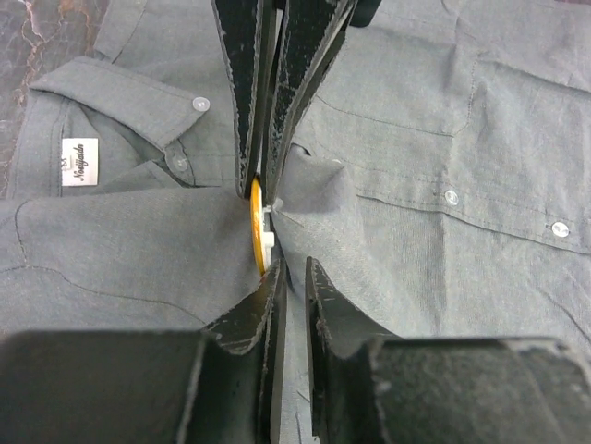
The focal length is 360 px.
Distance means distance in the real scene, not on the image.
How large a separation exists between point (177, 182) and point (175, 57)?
102mm

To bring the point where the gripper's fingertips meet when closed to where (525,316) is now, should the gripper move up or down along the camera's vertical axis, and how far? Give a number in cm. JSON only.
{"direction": "down", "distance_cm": 4.5}

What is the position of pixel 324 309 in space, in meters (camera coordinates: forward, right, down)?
(0.095, 0.006, 0.022)

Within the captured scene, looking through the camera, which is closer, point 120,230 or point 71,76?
point 120,230

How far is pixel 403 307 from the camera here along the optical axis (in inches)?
9.19

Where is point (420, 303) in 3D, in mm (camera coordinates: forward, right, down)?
(241, 80, 54)

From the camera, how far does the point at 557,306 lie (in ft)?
0.817

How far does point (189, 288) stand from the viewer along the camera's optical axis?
17.2 centimetres

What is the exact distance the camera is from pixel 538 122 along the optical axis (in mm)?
289

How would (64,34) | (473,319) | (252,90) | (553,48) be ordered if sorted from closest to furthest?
(252,90)
(473,319)
(64,34)
(553,48)

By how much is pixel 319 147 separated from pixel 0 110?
0.229 metres

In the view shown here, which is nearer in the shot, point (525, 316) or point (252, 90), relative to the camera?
point (252, 90)

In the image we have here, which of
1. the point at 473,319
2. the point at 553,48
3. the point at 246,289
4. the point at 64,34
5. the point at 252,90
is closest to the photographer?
the point at 252,90

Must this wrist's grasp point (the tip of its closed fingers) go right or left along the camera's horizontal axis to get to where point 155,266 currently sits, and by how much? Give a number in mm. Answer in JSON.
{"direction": "left", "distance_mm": 67}

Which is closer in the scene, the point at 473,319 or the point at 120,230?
the point at 120,230

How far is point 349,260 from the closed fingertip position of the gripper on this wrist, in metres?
0.031

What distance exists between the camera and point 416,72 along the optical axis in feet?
0.956

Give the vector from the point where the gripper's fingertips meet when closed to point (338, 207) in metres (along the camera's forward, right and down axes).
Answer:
(0.026, 0.020, -0.026)

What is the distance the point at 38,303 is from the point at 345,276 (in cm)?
15.1

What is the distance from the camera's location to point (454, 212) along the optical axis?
0.260 meters

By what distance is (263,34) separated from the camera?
100 mm

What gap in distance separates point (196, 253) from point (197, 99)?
0.469 ft

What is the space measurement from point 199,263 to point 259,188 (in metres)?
0.058

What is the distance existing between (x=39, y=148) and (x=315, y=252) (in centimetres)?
20.4

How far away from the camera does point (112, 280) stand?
0.171m

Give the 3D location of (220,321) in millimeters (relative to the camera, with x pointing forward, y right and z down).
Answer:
(87, -19, 24)

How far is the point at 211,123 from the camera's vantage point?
0.863ft
